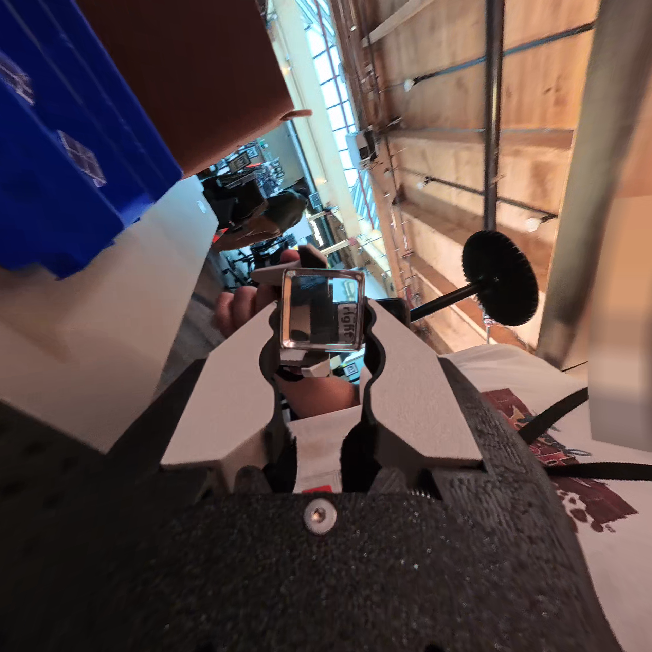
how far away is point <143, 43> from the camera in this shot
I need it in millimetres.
About 341 millimetres.
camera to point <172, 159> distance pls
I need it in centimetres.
About 34.0 centimetres.
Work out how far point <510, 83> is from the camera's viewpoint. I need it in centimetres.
About 240.6 centimetres.
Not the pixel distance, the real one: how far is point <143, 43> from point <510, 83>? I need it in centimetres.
About 329.5 centimetres.
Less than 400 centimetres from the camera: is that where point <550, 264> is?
Yes.
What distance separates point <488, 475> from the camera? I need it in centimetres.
About 6.0 centimetres.
